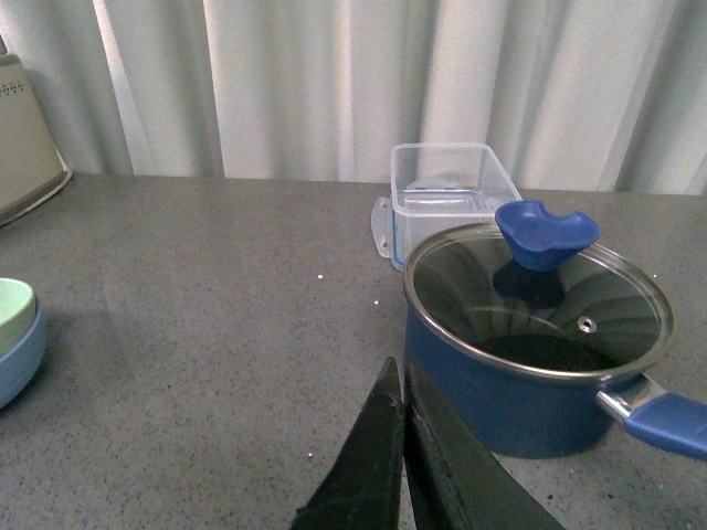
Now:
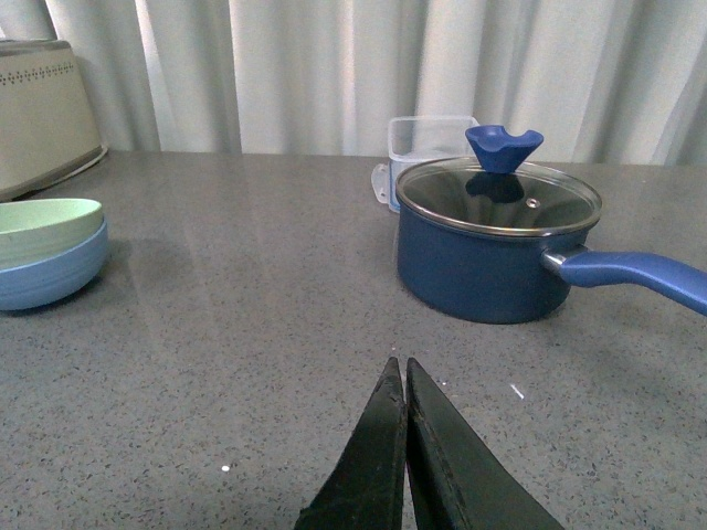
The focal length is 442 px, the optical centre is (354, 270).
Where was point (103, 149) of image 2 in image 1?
[66, 174]
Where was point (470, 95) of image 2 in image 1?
[484, 117]
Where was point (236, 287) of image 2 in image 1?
[206, 393]
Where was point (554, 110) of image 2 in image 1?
[579, 134]
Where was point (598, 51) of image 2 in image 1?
[634, 68]
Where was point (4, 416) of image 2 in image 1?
out of view
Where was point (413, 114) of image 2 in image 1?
[419, 137]
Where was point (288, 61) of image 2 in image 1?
[275, 75]
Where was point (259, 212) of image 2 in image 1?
[239, 267]
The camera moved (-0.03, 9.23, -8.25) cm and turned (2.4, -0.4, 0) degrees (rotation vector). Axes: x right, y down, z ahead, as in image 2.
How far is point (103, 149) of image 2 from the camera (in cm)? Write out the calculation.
Match in image 1: (66, 174)
Lens distortion: small
Without the rotation = (66, 174) rotated by (-2.4, 0.4, 0) degrees = (73, 194)
Parallax in y = 194 - 149 = 45 px
Pixels from centre = 194 - 270 = -76 px
Depth = (focal length · move down - pixels from centre · move ahead) / parallax = (442 · 9.23 - (-76) · (-8.25)) / 45 = (4079.66 - 627) / 45 = 3452.66 / 45 = 76.7 cm
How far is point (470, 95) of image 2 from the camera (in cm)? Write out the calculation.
Match in image 1: (484, 117)
Lens distortion: small
Without the rotation = (484, 117) rotated by (-2.4, 0.4, 0) degrees = (486, 137)
Parallax in y = 137 - 95 = 42 px
Pixels from centre = 137 - 270 = -133 px
Depth = (focal length · move down - pixels from centre · move ahead) / parallax = (442 · 9.23 - (-133) · (-8.25)) / 42 = (4079.66 - 1097.25) / 42 = 2982.41 / 42 = 71.0 cm
